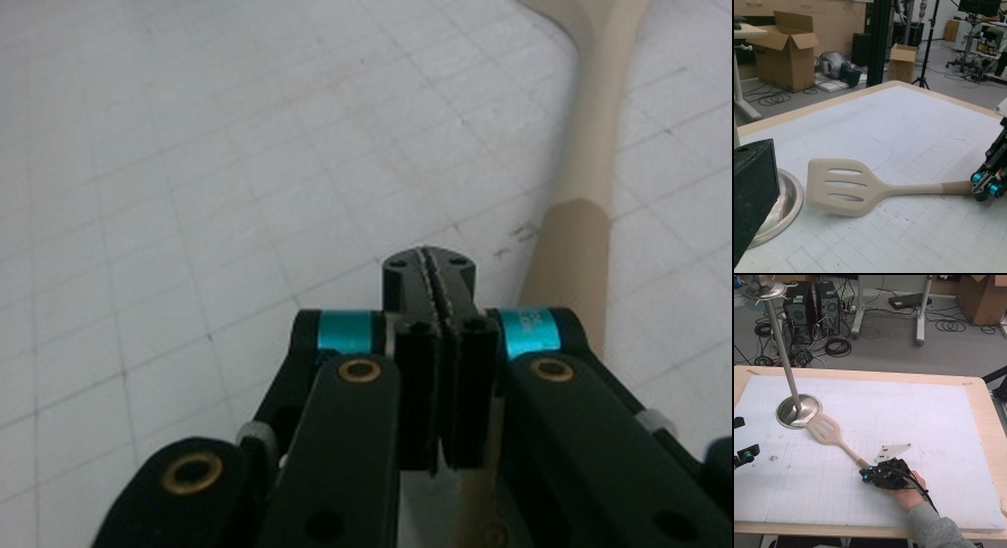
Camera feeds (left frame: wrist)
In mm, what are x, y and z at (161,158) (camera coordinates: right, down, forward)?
(-71, -40, 174)

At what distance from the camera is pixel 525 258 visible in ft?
0.419

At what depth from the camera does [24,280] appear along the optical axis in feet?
0.501

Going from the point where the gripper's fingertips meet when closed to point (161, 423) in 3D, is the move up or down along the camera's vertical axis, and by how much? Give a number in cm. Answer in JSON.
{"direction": "down", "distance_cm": 3.0}

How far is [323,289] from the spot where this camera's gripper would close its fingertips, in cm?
3.0

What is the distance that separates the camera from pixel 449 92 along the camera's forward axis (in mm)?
168

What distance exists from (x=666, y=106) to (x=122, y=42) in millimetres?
221

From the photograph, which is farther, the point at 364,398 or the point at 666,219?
the point at 666,219

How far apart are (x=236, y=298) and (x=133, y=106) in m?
0.108

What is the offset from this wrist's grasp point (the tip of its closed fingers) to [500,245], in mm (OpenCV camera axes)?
(25, -14, 19)

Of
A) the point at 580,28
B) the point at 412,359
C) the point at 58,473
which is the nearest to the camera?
the point at 412,359

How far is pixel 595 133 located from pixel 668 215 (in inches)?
1.35

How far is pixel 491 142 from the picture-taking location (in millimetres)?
152

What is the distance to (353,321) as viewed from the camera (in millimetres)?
78

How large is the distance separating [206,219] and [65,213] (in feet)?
0.173

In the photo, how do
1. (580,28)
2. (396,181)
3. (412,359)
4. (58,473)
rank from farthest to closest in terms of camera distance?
(580,28)
(396,181)
(58,473)
(412,359)

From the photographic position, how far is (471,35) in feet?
0.604

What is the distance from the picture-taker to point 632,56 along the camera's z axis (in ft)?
0.538

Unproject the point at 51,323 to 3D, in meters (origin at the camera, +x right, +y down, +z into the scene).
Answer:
(-0.089, 0.014, 0.142)

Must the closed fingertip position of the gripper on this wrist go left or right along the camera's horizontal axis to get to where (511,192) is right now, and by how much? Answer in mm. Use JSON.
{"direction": "right", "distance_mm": 31}

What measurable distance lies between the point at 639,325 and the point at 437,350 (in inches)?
2.61

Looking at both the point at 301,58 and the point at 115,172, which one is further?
the point at 301,58

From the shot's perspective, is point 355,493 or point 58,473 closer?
point 355,493

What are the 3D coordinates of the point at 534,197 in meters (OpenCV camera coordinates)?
(0.047, -0.021, 0.138)

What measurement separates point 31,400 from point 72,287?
0.114 feet

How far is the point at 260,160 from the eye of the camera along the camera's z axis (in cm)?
16.4

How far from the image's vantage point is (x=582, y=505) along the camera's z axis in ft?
0.158
